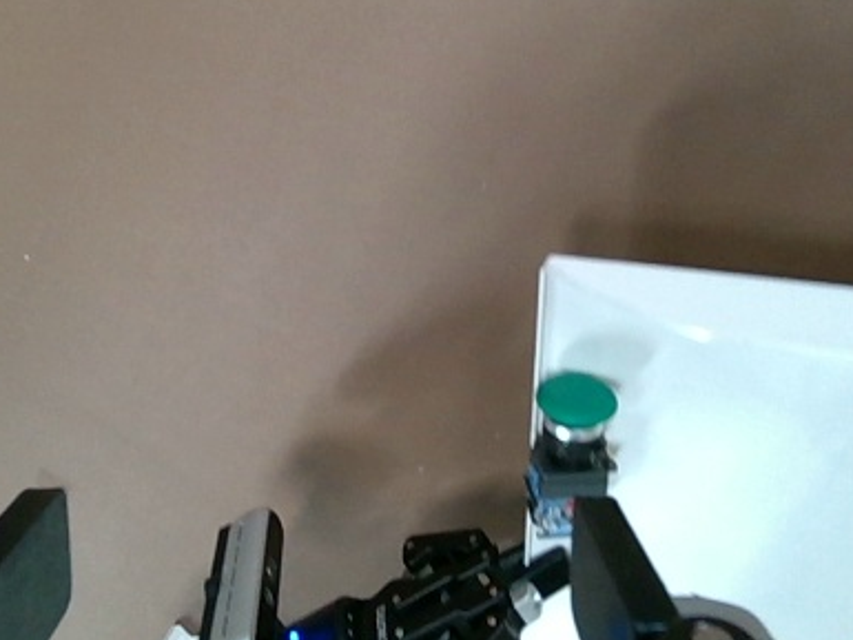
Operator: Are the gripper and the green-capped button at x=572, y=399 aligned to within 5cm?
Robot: Nope.
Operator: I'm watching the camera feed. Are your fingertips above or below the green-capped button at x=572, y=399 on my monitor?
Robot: Below.
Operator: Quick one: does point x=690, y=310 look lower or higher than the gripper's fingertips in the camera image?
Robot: Higher.
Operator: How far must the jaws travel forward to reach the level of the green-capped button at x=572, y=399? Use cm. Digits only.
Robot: 23.2
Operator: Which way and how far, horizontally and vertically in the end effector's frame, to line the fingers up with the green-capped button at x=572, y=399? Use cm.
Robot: right 10.1, then down 5.9
